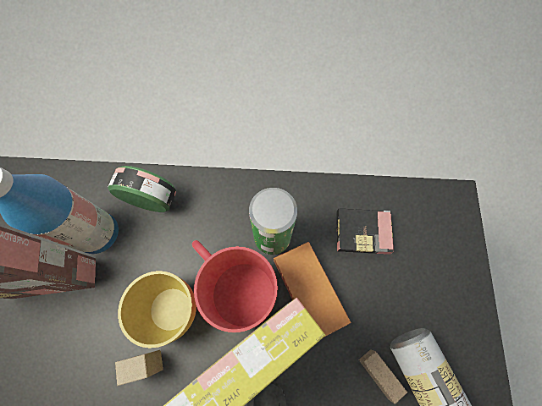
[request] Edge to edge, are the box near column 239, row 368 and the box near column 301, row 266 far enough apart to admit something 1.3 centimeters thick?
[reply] no
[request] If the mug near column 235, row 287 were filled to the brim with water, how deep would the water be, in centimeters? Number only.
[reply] 10.8
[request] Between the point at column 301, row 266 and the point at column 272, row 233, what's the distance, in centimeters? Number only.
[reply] 11.5
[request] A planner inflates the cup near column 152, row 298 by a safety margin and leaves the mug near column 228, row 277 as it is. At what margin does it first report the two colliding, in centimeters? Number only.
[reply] 1.4
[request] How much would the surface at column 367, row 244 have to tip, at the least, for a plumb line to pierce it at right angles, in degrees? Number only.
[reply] 0
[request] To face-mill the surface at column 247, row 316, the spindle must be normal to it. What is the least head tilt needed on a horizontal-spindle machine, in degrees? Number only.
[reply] 90
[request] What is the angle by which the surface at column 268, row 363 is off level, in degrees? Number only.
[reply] 0
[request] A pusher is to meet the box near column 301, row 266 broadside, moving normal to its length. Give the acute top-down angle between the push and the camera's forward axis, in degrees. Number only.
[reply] 65
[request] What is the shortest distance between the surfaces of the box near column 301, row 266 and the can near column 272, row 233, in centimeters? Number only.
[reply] 0.5
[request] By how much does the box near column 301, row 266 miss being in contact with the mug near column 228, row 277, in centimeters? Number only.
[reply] 1.4
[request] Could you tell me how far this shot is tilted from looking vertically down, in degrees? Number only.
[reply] 19
